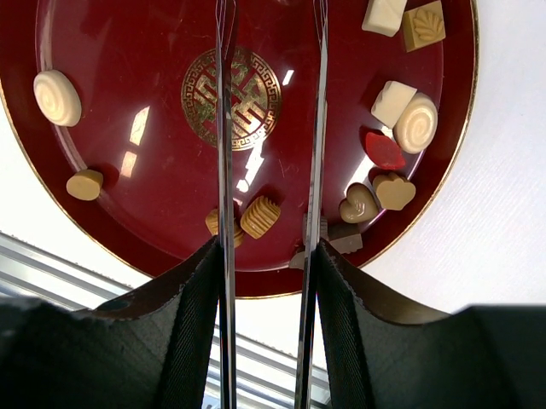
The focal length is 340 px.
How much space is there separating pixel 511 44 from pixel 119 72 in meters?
0.255

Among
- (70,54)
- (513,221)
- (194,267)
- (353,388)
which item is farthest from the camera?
(513,221)

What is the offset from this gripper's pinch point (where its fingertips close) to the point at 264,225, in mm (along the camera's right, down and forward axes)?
(-4, -3, 86)

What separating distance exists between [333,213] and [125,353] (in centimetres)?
21.3

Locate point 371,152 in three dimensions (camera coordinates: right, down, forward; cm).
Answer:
(6.5, -3.5, 22.2)

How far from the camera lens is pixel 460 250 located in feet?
0.861

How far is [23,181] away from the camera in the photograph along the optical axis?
27.2 centimetres

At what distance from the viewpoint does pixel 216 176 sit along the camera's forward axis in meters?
0.251

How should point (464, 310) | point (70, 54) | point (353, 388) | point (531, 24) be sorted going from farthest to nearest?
point (70, 54) > point (531, 24) > point (353, 388) > point (464, 310)

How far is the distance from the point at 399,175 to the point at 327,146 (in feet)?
0.180

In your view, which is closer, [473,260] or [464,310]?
[464,310]

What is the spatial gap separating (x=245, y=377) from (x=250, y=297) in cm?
12.8

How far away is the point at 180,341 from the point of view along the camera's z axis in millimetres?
76

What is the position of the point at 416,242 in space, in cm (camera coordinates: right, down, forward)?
(11.2, 3.0, 26.3)

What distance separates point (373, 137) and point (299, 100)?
5.5cm

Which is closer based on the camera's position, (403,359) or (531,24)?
(403,359)

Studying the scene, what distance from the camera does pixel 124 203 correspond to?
26.8cm

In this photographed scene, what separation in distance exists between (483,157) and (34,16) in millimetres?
317

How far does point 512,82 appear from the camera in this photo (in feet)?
0.698

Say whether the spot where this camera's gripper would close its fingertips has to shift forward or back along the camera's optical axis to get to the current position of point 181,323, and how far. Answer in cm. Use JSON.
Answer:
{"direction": "back", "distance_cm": 7.2}

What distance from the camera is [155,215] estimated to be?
27.0 centimetres

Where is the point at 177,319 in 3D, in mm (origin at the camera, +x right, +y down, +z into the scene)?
(-22, 26, 75)

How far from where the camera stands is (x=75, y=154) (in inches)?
10.02

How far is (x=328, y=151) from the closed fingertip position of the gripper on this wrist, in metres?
0.111

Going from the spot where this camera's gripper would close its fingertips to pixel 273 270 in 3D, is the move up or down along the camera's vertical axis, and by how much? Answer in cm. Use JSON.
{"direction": "down", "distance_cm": 3.7}

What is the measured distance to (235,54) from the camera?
0.217 metres

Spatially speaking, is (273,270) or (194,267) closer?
(194,267)
